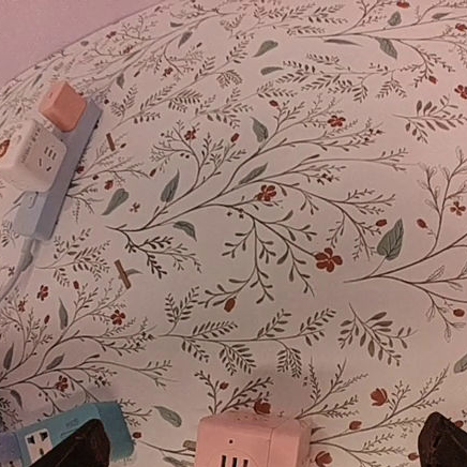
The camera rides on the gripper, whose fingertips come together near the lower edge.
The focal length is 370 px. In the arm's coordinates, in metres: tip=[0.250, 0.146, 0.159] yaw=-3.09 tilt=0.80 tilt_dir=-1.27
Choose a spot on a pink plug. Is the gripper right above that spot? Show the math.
Pink plug: at (252, 455)
Going straight down, the gripper lands at: (318, 403)
Error right in the picture ≈ -0.030 m
Error up in the picture ≈ -0.024 m
Picture right, in the arm's axes = (cos(yaw), sin(yaw)) = (cos(-3.09), sin(-3.09)) = (-0.999, -0.052)
Picture up, in the arm's axes = (-sin(yaw), cos(yaw)) = (0.052, -0.999)
Move = error right × picture right + error up × picture up = -0.030 × (-0.999, -0.052) + (-0.024) × (0.052, -0.999) = (0.029, 0.026) m
Goal = tip + move = (0.250, 0.146) + (0.029, 0.026) = (0.279, 0.172) m
Distance to move = √(0.029² + 0.026²) = 0.039 m
Lined up (within 0.02 m)? 0.039 ≥ 0.02, so no
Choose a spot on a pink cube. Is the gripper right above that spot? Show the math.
Pink cube: at (61, 106)
Going straight down, the gripper lands at: (318, 403)
Error right in the picture ≈ -0.238 m
Error up in the picture ≈ 0.280 m
Picture right, in the arm's axes = (cos(yaw), sin(yaw)) = (cos(-3.09), sin(-3.09)) = (-0.999, -0.052)
Picture up, in the arm's axes = (-sin(yaw), cos(yaw)) = (0.052, -0.999)
Move = error right × picture right + error up × picture up = -0.238 × (-0.999, -0.052) + 0.280 × (0.052, -0.999) = (0.252, -0.267) m
Goal = tip + move = (0.250, 0.146) + (0.252, -0.267) = (0.502, -0.121) m
Distance to move = √(0.252² + (-0.267)²) = 0.367 m
Lined up (within 0.02 m)? 0.367 ≥ 0.02, so no
